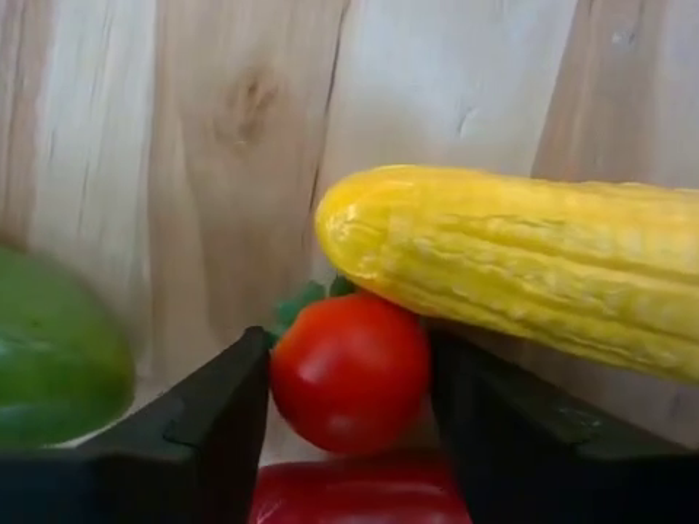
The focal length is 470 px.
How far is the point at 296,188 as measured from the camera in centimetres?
10.6

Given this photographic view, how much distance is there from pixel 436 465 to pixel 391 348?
3.5 centimetres

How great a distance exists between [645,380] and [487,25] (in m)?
0.090

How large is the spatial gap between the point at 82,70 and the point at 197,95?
0.026m

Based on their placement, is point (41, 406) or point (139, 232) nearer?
point (41, 406)

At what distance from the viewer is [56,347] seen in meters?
0.087

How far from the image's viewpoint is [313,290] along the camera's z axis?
0.356 ft

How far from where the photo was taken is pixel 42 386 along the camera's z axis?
3.33 inches

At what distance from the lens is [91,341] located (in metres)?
0.091

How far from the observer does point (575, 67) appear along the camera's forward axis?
103mm

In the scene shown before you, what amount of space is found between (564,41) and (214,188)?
0.264 ft

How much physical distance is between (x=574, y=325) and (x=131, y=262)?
9.4 centimetres

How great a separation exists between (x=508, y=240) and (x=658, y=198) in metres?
0.027

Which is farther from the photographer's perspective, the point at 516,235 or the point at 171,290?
the point at 171,290

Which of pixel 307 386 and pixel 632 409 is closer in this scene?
pixel 307 386

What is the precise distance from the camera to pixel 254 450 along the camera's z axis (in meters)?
0.086

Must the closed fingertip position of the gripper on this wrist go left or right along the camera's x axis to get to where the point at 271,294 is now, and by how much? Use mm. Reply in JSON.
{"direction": "left", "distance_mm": 19}

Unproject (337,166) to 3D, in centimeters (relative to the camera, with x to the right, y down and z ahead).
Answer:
(-0.3, -2.1, 10.6)

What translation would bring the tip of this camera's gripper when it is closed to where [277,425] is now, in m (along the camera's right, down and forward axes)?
(-0.018, 0.021, 0.008)

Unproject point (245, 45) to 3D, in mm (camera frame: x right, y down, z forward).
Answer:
(-22, -46, 99)

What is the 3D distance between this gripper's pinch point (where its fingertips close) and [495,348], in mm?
34

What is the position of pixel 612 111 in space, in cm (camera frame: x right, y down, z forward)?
(5.5, -3.2, 10.5)

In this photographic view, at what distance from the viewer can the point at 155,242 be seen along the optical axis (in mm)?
108

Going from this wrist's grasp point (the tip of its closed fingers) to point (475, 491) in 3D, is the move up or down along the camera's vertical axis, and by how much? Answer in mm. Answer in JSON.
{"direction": "down", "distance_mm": 20}

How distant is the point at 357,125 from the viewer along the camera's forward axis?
104 millimetres
